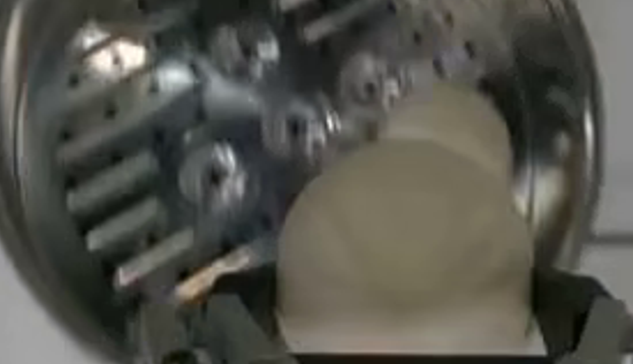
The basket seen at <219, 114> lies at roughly 40.9 centimeters from the camera.
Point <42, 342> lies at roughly 50.9 centimeters from the camera.
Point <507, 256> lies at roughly 22.6 centimeters from the camera.
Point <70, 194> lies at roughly 38.7 centimeters from the camera.
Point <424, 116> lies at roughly 38.7 centimeters from the camera.
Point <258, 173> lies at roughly 40.5 centimeters from the camera.
